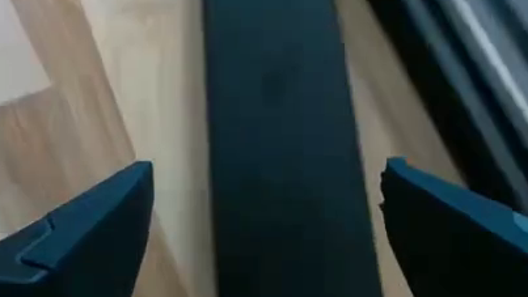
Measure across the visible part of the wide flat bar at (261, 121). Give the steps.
True size ≈ 4.8 cm
Edges: (208, 125), (354, 115)
Size in the image = √((354 - 208)² + (125 - 115)²) = 146 px
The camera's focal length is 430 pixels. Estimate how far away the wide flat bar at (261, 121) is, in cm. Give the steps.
Distance from the camera = focal length · true size / size in the image = 430 · 4.8 / 146 = 14.1 cm
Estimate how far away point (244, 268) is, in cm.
12.4
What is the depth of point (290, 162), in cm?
13.4
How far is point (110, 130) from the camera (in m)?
0.141
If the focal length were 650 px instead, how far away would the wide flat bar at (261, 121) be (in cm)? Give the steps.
Distance from the camera = focal length · true size / size in the image = 650 · 4.8 / 146 = 21.4 cm
